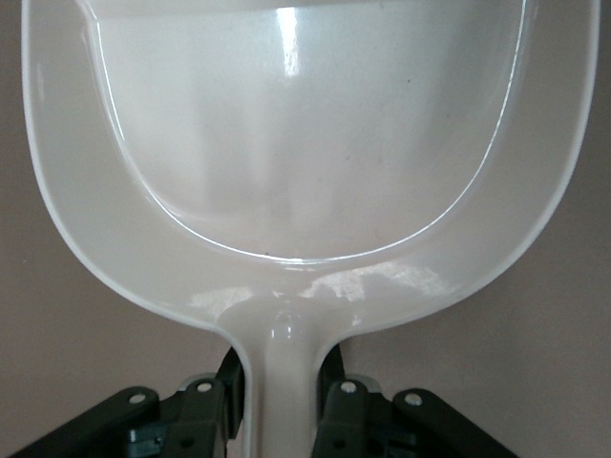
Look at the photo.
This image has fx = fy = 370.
The camera is separated from the spot at (397, 86) by 7in.
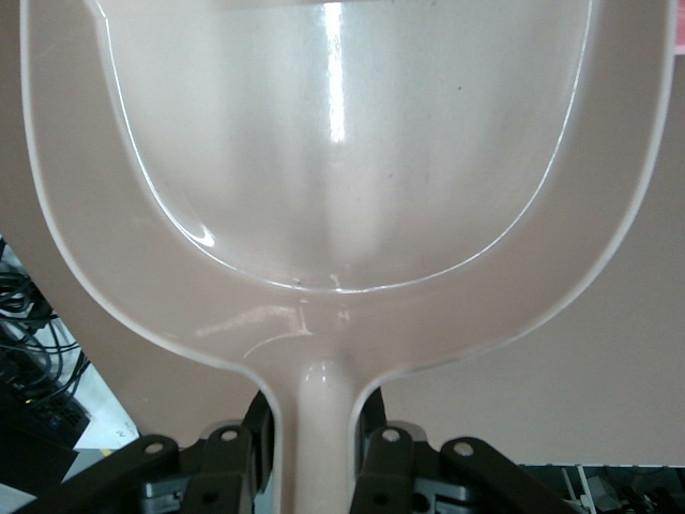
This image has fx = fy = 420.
The camera is separated from the spot at (663, 50) by 6in.
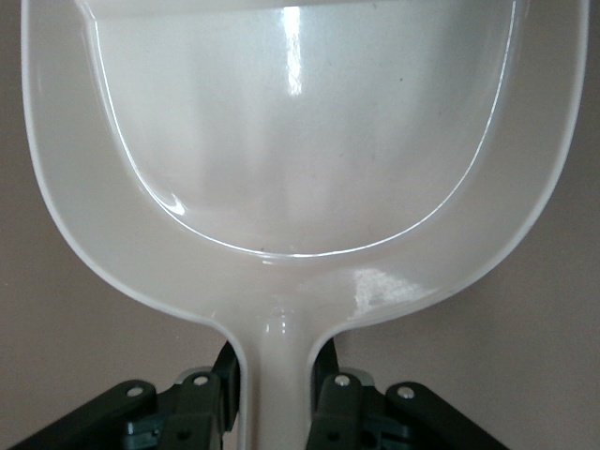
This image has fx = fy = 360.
The camera is separated from the spot at (568, 120) by 6in.
